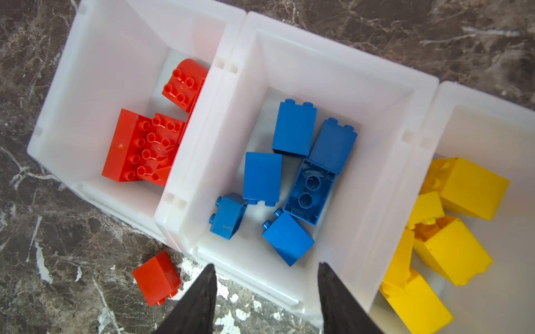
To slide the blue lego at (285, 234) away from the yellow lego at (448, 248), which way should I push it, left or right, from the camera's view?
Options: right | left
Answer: left
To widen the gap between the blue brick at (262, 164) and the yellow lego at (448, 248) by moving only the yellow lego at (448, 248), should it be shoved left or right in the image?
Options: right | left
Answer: right
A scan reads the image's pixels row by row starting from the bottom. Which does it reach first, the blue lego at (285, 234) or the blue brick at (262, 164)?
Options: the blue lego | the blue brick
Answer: the blue lego
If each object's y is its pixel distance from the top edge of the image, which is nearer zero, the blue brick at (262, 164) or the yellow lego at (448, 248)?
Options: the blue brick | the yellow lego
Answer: the blue brick
